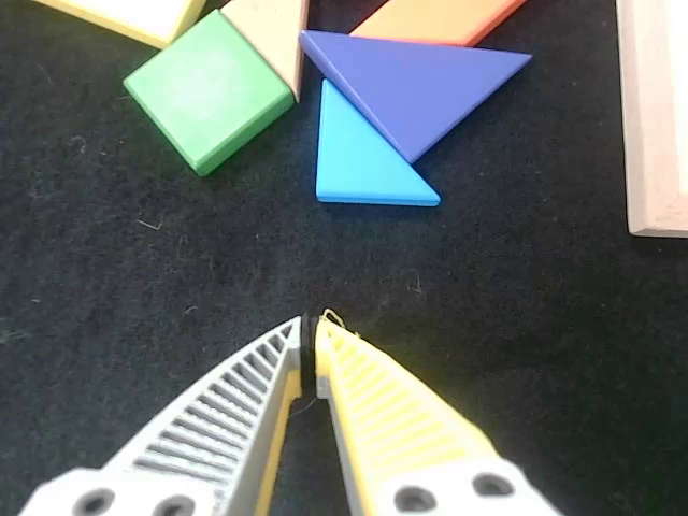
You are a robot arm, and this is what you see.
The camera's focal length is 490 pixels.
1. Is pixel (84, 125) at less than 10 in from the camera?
Yes
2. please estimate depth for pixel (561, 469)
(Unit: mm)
Its depth is about 138 mm.
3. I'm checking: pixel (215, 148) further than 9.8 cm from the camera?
Yes
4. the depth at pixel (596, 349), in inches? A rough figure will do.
Looks like 6 in.
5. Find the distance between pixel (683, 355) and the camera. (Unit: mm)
136 mm, roughly.
